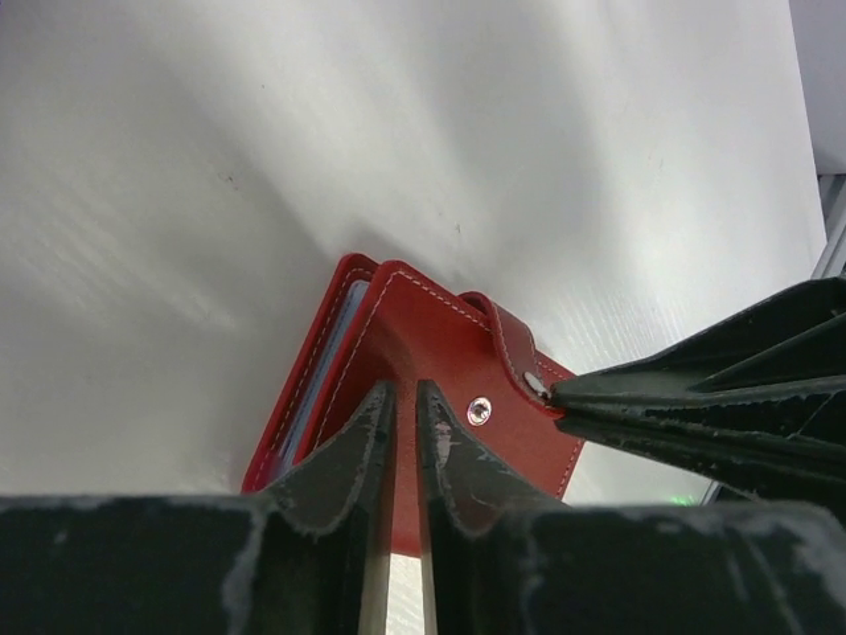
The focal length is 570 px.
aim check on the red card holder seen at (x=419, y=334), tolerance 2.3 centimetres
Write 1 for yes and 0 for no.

1

